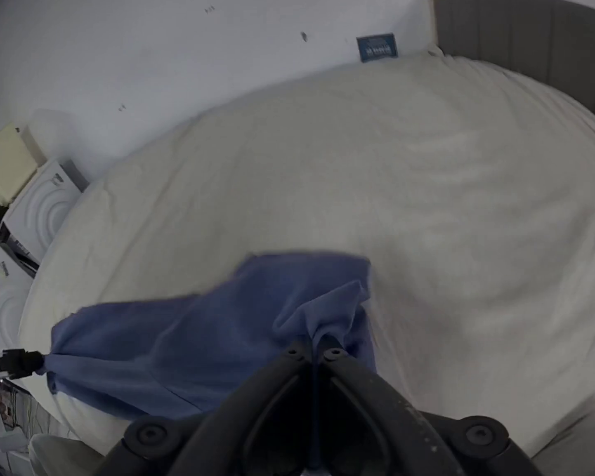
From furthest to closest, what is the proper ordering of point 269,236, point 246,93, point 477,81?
1. point 246,93
2. point 477,81
3. point 269,236

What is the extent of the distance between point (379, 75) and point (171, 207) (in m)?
0.653

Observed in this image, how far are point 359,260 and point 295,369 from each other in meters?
0.146

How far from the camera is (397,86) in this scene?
454 millimetres

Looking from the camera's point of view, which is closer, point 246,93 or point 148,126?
point 246,93

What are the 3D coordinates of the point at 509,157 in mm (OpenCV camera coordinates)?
(288, -112, 219)

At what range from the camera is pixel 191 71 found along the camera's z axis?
2.714 ft

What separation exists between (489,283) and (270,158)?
362 mm

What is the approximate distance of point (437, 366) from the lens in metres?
0.137

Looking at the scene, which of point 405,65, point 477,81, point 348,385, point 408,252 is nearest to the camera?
point 348,385

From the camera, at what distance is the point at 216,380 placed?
0.177m

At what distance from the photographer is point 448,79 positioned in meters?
0.413

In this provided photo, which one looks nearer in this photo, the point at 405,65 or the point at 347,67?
the point at 405,65

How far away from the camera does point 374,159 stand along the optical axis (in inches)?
11.87

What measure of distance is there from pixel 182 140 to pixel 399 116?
665 mm

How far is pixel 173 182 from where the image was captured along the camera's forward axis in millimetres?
469

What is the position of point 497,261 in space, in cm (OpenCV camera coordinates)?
(18.3, 2.2, 16.2)

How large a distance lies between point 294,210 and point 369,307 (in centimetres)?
15.2

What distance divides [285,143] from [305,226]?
0.217 meters

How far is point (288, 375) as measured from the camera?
7.6cm

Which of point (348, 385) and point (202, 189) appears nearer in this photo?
point (348, 385)

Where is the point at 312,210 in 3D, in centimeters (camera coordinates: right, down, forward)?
(1.8, -3.3, 27.7)

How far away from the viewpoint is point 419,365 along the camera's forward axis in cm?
14.3
